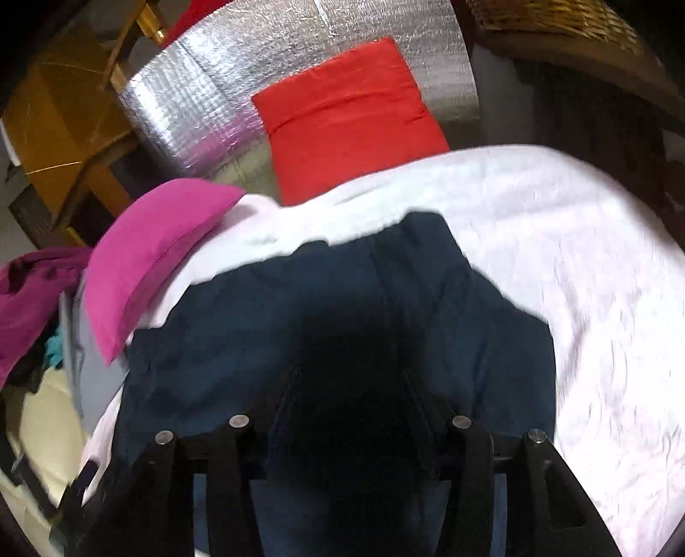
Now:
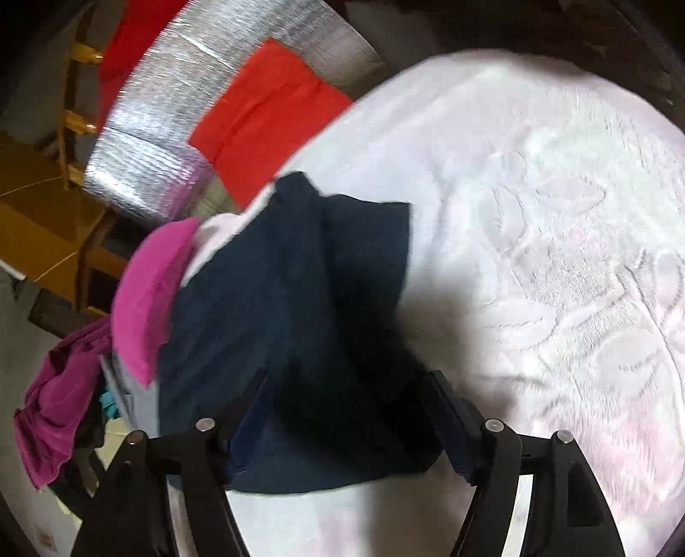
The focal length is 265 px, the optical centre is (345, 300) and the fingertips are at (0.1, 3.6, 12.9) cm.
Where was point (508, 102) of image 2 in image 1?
[624, 249]
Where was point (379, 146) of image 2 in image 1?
[505, 228]
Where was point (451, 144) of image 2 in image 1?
[579, 270]
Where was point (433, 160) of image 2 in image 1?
[564, 279]
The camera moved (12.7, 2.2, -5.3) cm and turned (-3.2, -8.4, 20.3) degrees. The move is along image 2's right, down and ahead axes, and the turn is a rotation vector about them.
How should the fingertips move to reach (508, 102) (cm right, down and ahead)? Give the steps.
Match in image 1: (624, 249)
Lens distortion: too large to triangulate
Estimated depth ≈ 15.1 cm
Right of the camera ≈ 14.6 cm
Down from the camera ≈ -17.8 cm
From the fingertips = (right, down, depth) - fingertips = (14.6, -17.8, 15.1) - (0.1, 3.6, 12.9) = (14.5, -21.4, 2.2) cm
If I closed now, would that point be between the fingertips? no
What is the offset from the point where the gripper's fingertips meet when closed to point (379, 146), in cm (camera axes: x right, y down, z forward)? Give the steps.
Match in image 1: (505, 228)
Lens distortion: too large to triangulate
Estimated depth ≈ 26.2 cm
Right of the camera ≈ 3.8 cm
Down from the camera ≈ -17.6 cm
From the fingertips = (right, down, depth) - fingertips = (3.8, -17.6, 26.2) - (0.1, 3.6, 12.9) = (3.7, -21.2, 13.3) cm
If I closed now, would that point be between the fingertips? no
